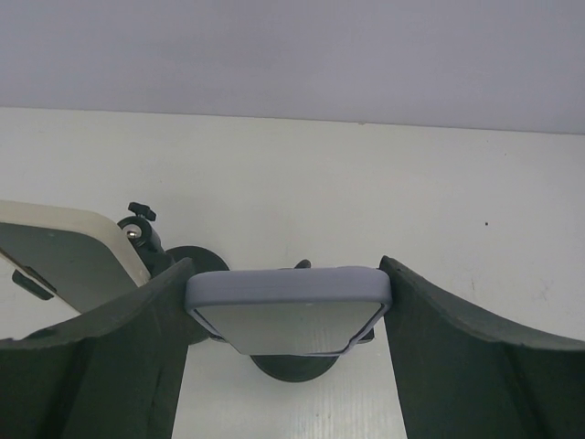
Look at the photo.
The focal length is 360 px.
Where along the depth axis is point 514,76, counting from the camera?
Around 45.8 centimetres.

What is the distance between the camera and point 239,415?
Around 35.8 centimetres.

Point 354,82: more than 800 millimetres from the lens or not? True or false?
False.

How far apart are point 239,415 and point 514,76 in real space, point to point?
Around 52.3 centimetres.

